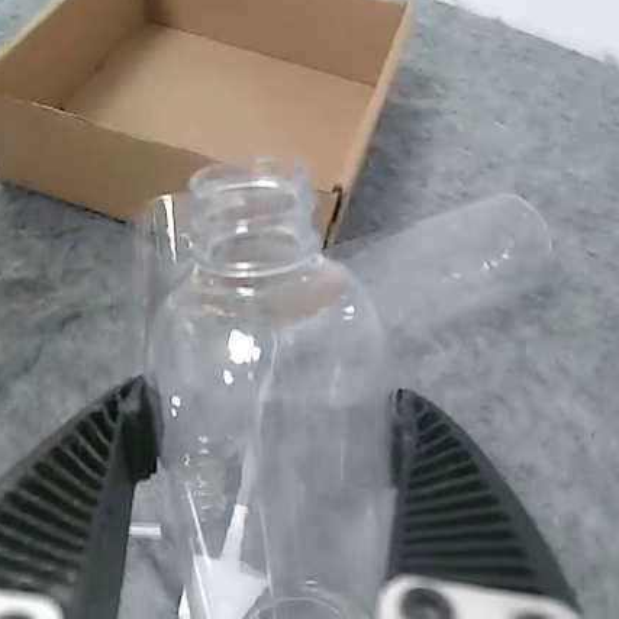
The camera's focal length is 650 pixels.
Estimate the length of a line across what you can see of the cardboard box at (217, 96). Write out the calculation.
True span ≈ 15.2 cm
Edges: (13, 39), (370, 140)
Span in pixels = sqrt((370 - 13)^2 + (140 - 39)^2) = 371 px
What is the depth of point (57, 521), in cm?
9.1
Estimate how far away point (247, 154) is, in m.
0.315
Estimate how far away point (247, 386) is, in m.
0.115
